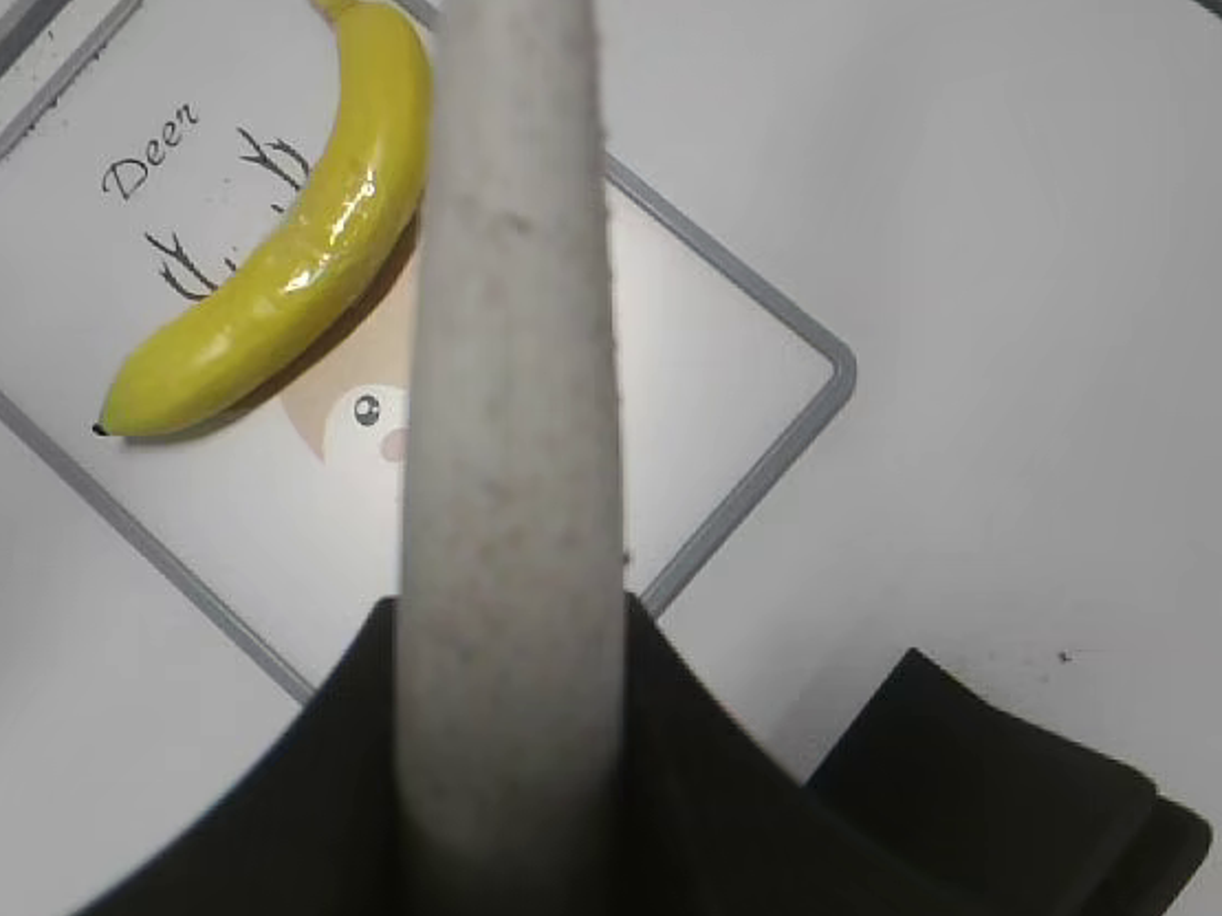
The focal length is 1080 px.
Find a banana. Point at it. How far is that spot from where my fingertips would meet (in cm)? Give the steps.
Where the fingertips would meet: pixel (511, 674), depth: about 12.1 cm
Banana: pixel (333, 241), depth: about 37.1 cm
Ahead = object depth - fingertip depth = 37.1 - 12.1 = 25.0 cm
Right of the fingertips: about -6.3 cm
Down from the fingertips: about -9.6 cm
Total distance = sqrt(ahead^2 + right^2 + down^2) = sqrt(25.0^2 + (-6.3)^2 + (-9.6)^2) = 27.5 cm
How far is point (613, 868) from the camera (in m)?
0.09
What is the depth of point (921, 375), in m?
0.38
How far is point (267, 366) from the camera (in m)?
0.38
